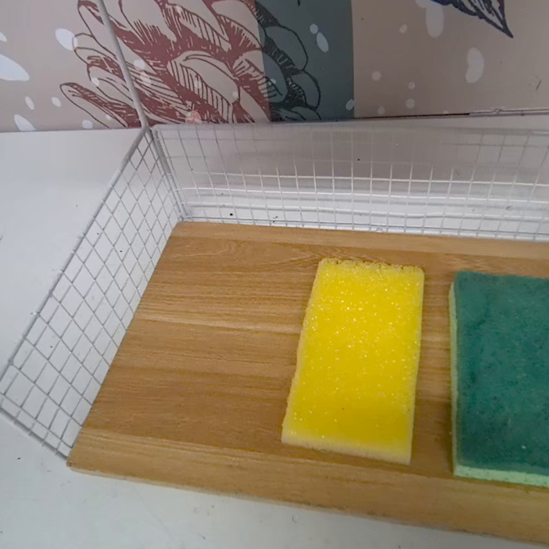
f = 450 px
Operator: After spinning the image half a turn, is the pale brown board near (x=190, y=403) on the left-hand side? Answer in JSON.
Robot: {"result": "no"}
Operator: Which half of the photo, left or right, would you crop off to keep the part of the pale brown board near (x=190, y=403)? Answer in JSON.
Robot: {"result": "right"}
